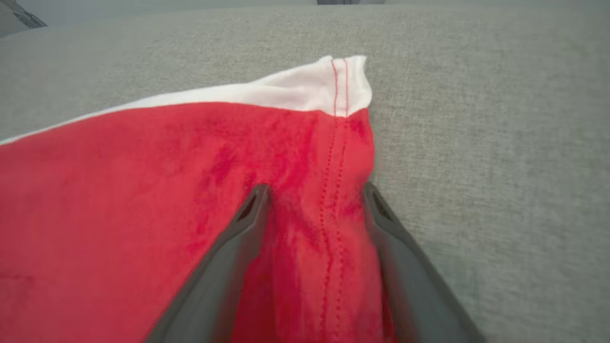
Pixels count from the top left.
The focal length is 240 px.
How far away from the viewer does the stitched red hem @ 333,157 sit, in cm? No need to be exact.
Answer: That's 10 centimetres.
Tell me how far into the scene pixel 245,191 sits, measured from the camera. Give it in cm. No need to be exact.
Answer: It's 10 centimetres away.
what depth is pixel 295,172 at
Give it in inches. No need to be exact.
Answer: The depth is 4 inches.
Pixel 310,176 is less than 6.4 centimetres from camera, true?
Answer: nope
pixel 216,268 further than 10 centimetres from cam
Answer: nope
